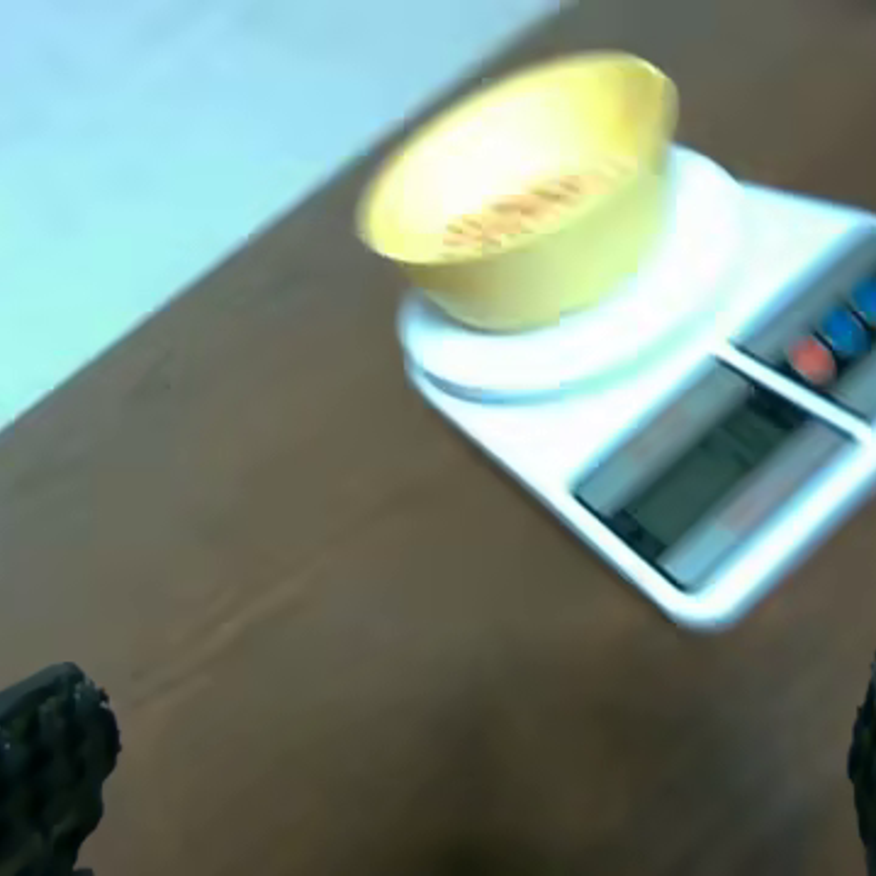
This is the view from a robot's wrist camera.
- forward reach from the fingertips to the pale-yellow bowl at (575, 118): 0.270 m
- fingertips to the white scale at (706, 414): 0.173 m
- the pale-yellow bowl L-R distance from jaws: right 0.035 m
